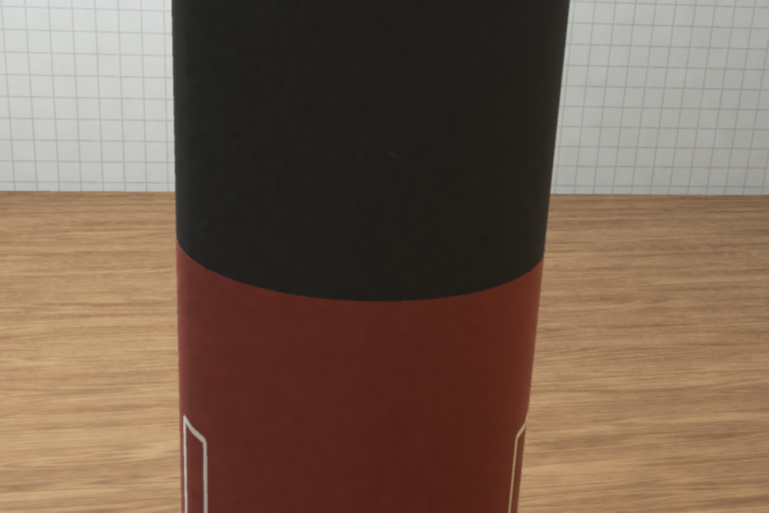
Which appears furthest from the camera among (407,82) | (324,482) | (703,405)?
(703,405)

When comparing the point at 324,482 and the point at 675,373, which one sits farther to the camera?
the point at 675,373

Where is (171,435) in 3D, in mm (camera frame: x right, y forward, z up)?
(-334, 1689, -281)

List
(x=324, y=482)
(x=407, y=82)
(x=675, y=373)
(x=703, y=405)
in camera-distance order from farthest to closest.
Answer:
1. (x=675, y=373)
2. (x=703, y=405)
3. (x=324, y=482)
4. (x=407, y=82)

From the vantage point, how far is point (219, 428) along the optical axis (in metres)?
0.241

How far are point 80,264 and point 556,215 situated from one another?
4.103 ft

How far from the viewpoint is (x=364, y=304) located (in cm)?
21.9

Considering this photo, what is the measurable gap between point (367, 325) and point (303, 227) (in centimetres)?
2.4

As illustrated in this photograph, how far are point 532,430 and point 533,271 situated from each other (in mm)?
1559

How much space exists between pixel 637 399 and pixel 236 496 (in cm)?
171.7

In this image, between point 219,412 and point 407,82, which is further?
point 219,412

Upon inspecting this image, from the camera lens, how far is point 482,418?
0.786 ft

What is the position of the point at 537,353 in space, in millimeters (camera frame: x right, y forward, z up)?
(292, 2046, -184)

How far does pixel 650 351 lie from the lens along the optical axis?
207.7 cm

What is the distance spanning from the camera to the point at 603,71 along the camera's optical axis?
2.979 metres

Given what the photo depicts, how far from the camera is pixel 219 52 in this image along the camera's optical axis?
0.698ft

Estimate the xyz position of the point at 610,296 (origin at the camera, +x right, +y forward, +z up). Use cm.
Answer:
(49.3, 234.4, -8.6)

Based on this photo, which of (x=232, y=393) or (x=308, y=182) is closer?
(x=308, y=182)

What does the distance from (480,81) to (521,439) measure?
9.5cm

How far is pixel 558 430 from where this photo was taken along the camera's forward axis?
176.2 centimetres

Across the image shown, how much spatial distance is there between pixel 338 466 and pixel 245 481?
0.024 metres

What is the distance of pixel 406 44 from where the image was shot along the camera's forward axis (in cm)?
20.2

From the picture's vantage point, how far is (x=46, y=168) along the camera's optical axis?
2.860 m
